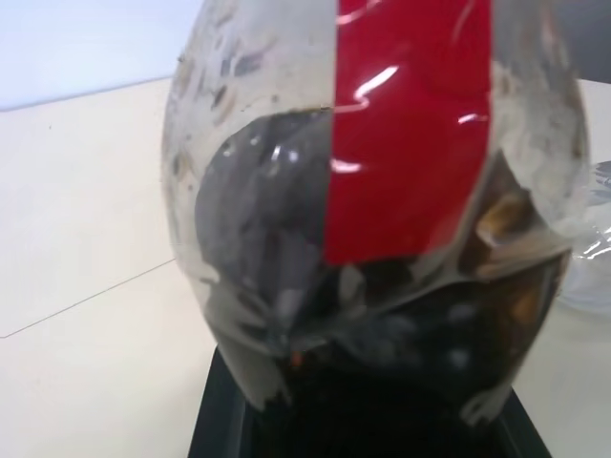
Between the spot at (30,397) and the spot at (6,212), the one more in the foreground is the spot at (30,397).
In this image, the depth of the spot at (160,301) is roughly 21.2 cm.
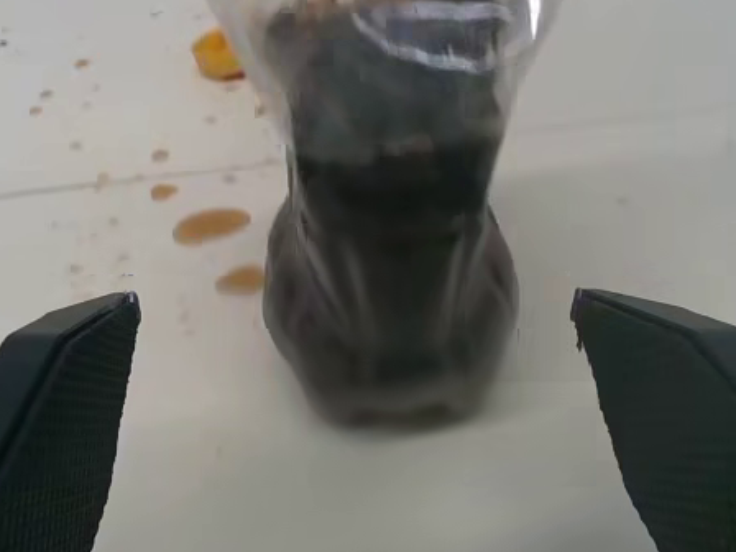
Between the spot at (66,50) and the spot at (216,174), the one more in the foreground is the spot at (216,174).
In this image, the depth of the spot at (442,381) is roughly 14.5 cm.
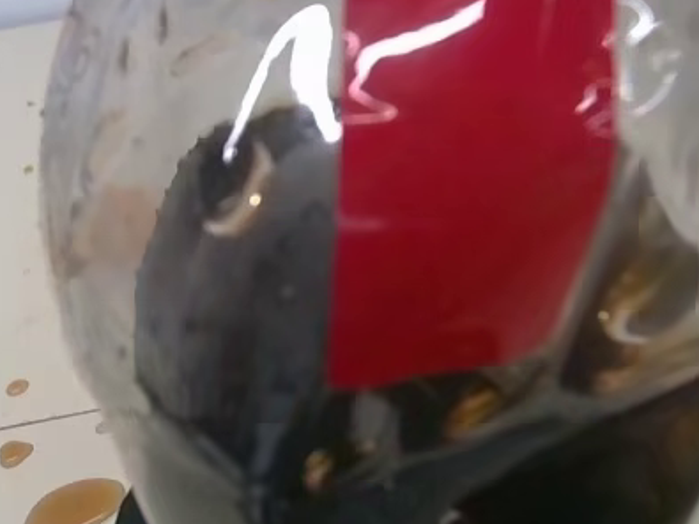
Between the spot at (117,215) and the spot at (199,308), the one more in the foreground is the spot at (199,308).
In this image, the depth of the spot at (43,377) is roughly 19.9 cm.
